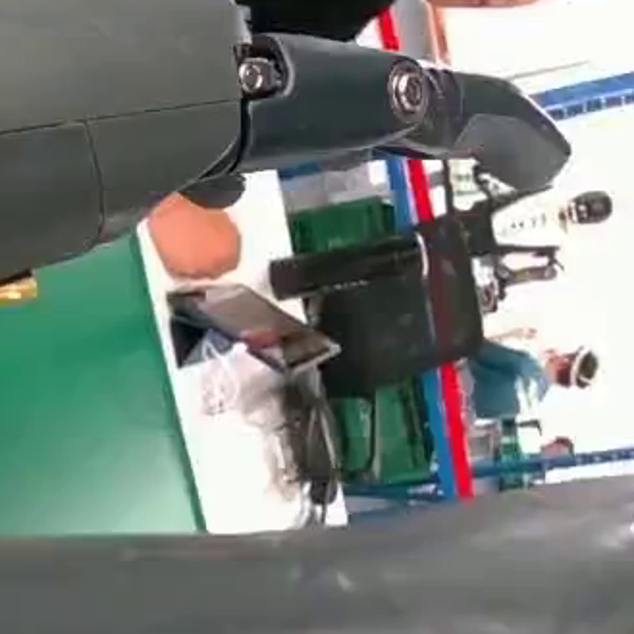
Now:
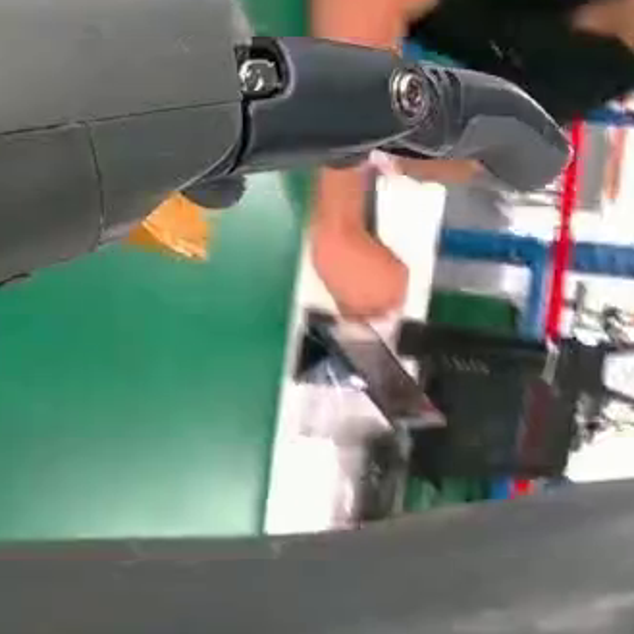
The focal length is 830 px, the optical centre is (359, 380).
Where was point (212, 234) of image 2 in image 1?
hidden
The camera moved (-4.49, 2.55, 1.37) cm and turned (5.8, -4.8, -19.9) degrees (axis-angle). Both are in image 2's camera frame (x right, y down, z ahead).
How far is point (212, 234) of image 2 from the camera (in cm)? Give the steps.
Same point in image 1: hidden, so can't triangulate
Depth ~ 67.9 cm
